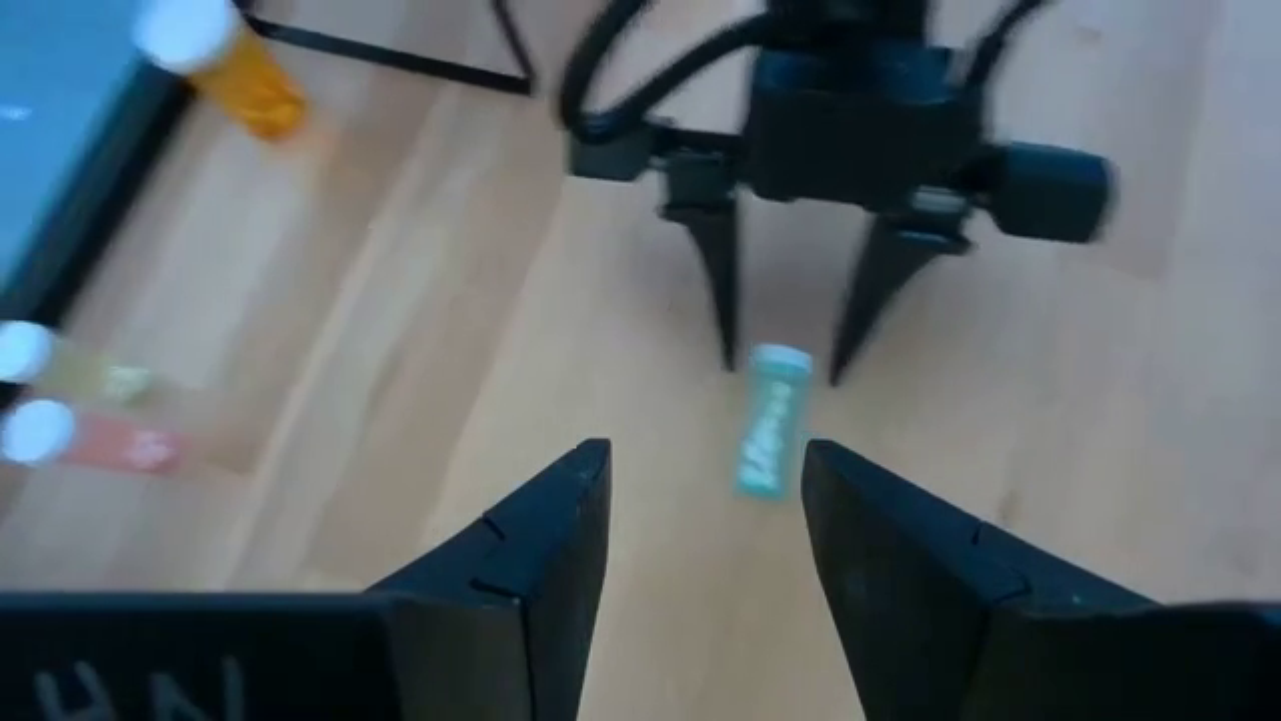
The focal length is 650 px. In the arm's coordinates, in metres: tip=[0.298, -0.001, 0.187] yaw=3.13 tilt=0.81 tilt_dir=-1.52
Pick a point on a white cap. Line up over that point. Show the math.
White cap: at (37, 433)
Going straight down, the gripper lands at: (704, 606)
Gap right in the picture ≈ -0.271 m
Gap up in the picture ≈ 0.064 m
Picture right, in the arm's axes = (cos(yaw), sin(yaw)) = (cos(3.13), sin(3.13)) = (-1.000, 0.012)
Picture up, in the arm's axes = (-sin(yaw), cos(yaw)) = (-0.012, -1.000)
Move = gap right × picture right + gap up × picture up = -0.271 × (-1.000, 0.012) + 0.064 × (-0.012, -1.000) = (0.270, -0.067) m
Goal = tip + move = (0.298, -0.001) + (0.270, -0.067) = (0.568, -0.068) m
Distance to move = √(0.270² + (-0.067)²) = 0.278 m
Already lined up (within 0.02 m)? 0.278 ≥ 0.02, so no
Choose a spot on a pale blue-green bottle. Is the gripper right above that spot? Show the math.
Pale blue-green bottle: at (781, 363)
Going straight down, the gripper lands at: (704, 606)
Gap right in the picture ≈ 0.038 m
Gap up in the picture ≈ 0.097 m
Picture right, in the arm's axes = (cos(yaw), sin(yaw)) = (cos(3.13), sin(3.13)) = (-1.000, 0.012)
Picture up, in the arm's axes = (-sin(yaw), cos(yaw)) = (-0.012, -1.000)
Move = gap right × picture right + gap up × picture up = 0.038 × (-1.000, 0.012) + 0.097 × (-0.012, -1.000) = (-0.039, -0.097) m
Goal = tip + move = (0.298, -0.001) + (-0.039, -0.097) = (0.259, -0.098) m
Distance to move = √((-0.039)² + (-0.097)²) = 0.105 m
Lined up (within 0.02 m)? 0.105 ≥ 0.02, so no
